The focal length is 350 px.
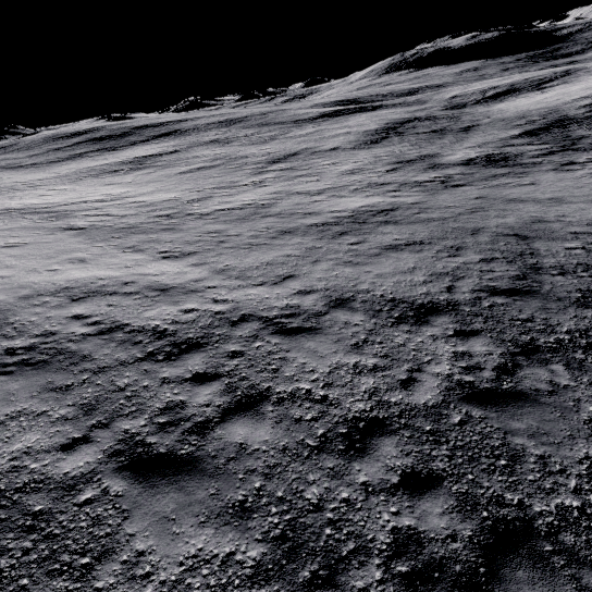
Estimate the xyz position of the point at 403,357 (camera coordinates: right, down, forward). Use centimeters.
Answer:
(223, 130, 736)

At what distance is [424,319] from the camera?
860cm

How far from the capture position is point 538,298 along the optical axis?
9.13 metres

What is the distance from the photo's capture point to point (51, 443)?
17.5ft

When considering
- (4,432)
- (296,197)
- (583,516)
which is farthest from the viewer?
(296,197)

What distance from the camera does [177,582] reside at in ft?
12.7

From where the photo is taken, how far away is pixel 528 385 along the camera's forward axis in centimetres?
664

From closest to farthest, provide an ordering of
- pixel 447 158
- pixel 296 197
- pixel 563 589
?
pixel 563 589 < pixel 296 197 < pixel 447 158

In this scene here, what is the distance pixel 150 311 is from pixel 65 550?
5577mm

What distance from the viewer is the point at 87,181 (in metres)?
32.1

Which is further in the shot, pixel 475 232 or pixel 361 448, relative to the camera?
pixel 475 232

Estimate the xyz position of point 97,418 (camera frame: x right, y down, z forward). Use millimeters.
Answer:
(-3460, 2134, 5817)

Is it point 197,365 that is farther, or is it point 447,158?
point 447,158

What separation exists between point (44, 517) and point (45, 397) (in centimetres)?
244

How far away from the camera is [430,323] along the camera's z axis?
8.44 metres

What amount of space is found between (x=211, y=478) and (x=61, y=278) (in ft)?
28.5

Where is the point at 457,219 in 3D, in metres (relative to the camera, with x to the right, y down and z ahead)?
(6.32, -2.99, 14.15)

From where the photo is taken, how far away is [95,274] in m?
10.7

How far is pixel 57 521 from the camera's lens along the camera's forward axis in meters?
4.34

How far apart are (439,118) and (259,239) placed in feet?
114

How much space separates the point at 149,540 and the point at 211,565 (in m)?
0.88

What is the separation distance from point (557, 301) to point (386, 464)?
22.2 ft

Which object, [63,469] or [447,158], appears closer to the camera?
[63,469]
